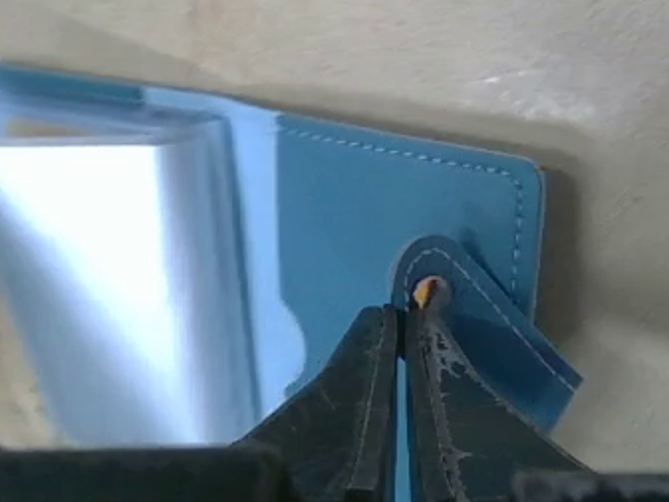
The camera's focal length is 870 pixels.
Operator: Could you check if point column 630, row 145 is closer to the camera than 300 mm? Return JSON.
Robot: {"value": true}
Operator: Compare the depth of point column 74, row 120 and point column 128, row 149. Which is farther? Return JSON.
Robot: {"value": "point column 74, row 120"}
Operator: How far into the scene is point column 193, row 235, counting from the camera (millimetres)? Return JSON.
Robot: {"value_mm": 193}
Operator: Say whether point column 360, row 471 is located less than 40 mm from the camera that shot this. Return JSON.
Robot: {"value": false}
